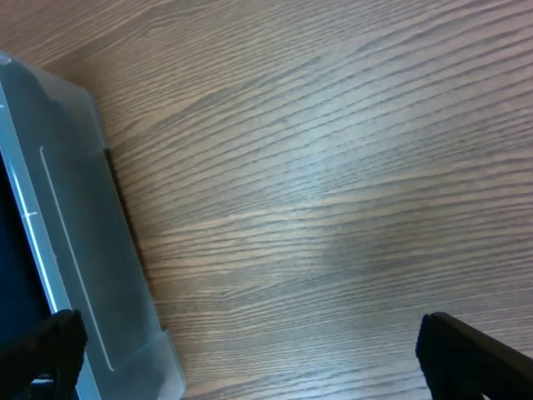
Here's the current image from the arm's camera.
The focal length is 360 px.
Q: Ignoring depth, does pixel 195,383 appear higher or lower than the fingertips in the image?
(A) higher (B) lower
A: (B)
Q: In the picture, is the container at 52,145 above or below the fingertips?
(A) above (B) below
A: (A)
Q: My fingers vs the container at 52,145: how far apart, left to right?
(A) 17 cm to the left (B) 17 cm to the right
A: (A)
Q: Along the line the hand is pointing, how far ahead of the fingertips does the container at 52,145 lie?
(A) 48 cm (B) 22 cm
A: (B)
